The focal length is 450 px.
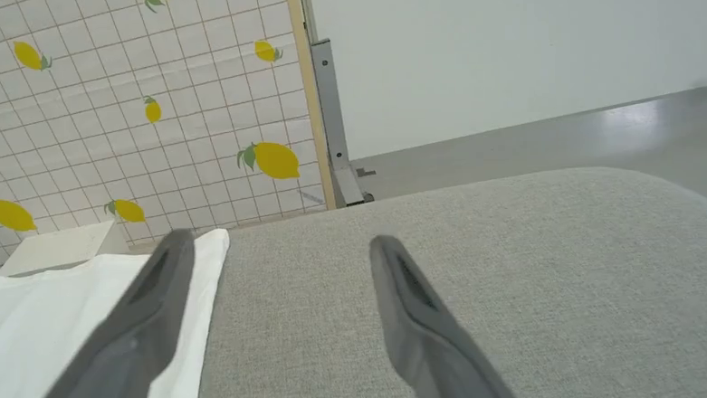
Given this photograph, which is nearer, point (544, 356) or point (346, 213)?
point (544, 356)

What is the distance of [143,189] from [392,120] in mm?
585

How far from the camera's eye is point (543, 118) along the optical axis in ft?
3.75

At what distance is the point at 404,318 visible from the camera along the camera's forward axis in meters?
0.09

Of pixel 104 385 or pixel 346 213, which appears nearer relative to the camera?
pixel 104 385

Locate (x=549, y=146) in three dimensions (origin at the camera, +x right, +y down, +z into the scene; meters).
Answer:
(0.462, -0.124, 1.171)

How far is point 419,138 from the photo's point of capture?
3.665ft

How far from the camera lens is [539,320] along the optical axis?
0.887 feet

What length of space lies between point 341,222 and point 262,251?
75mm

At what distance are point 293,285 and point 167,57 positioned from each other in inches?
23.70

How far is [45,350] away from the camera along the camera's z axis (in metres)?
0.28

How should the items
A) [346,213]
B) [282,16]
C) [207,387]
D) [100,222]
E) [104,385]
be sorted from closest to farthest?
[104,385] < [207,387] < [346,213] < [282,16] < [100,222]

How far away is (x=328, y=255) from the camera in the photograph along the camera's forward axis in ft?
1.14

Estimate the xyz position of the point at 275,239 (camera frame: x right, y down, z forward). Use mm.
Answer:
(-66, 35, 381)

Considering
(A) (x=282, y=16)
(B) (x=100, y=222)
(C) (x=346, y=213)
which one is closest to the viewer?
(C) (x=346, y=213)

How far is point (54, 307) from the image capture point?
0.32 metres

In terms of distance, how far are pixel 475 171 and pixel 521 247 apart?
806 millimetres

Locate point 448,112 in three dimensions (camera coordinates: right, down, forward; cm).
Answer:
(21.5, -19.9, 109.4)

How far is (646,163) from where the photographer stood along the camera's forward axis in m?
1.06

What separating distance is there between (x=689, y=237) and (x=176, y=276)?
35.3 centimetres

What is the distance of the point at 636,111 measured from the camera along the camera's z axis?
1.18 metres

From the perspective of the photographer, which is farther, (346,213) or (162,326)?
(346,213)

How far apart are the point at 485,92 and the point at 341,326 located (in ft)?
3.01
